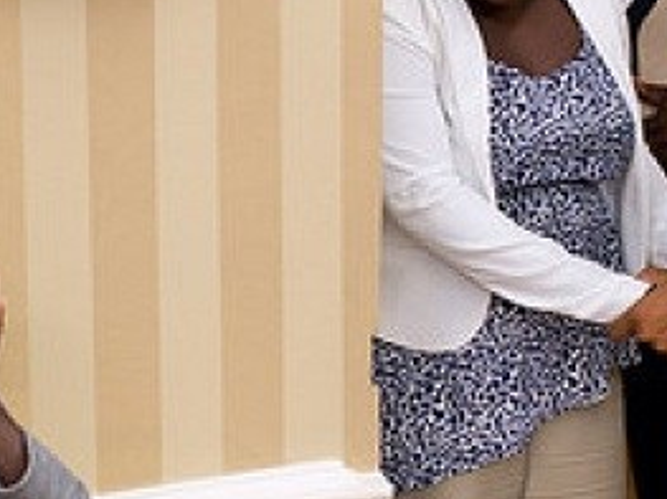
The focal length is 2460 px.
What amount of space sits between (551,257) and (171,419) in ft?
2.25

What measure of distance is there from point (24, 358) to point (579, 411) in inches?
39.3

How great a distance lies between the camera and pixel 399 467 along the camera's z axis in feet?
10.3

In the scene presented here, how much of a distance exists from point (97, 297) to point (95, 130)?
17 centimetres

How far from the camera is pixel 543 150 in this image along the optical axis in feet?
10.3

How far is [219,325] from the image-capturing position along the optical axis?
2.58m

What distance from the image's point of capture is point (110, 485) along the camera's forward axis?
2541 millimetres

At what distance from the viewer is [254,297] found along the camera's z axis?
2.60 m

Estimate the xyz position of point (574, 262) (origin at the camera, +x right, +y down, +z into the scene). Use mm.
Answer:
(304, 16, 3096)

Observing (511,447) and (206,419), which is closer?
(206,419)

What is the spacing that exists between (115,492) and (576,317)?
82 cm

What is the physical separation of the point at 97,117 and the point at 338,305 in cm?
37

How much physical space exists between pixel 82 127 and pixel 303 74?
26 cm

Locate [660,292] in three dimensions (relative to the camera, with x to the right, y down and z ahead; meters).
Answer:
(0.42, 0.05, 3.13)

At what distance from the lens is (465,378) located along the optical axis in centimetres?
311

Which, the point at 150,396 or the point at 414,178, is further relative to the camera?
the point at 414,178

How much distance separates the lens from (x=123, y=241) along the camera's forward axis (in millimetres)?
2493

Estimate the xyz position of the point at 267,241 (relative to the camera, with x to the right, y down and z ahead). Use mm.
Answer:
(-70, -8, 2593)

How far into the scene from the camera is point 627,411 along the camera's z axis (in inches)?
151

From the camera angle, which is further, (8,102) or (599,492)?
(599,492)

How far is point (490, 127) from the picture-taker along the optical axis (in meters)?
3.09
